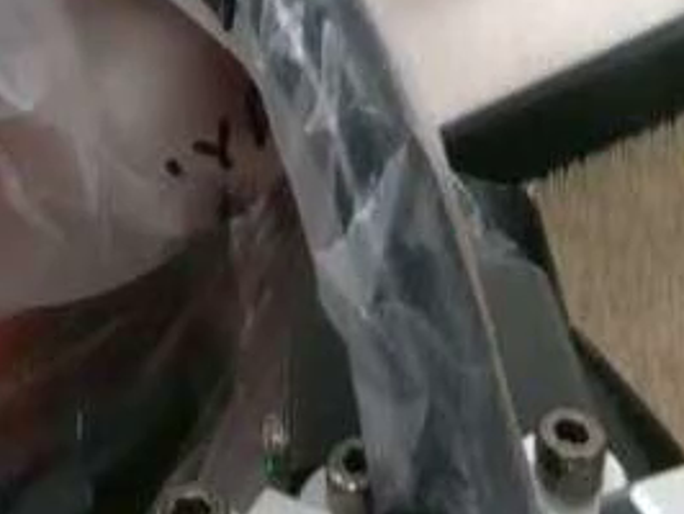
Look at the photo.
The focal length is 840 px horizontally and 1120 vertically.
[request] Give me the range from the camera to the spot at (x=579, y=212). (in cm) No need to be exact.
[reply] 48 centimetres
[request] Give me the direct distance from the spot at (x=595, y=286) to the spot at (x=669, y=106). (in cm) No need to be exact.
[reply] 10 centimetres
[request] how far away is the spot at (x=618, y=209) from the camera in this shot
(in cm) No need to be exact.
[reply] 47 centimetres
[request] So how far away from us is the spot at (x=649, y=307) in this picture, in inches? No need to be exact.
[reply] 17 inches
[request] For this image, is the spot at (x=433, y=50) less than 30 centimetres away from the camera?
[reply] nope
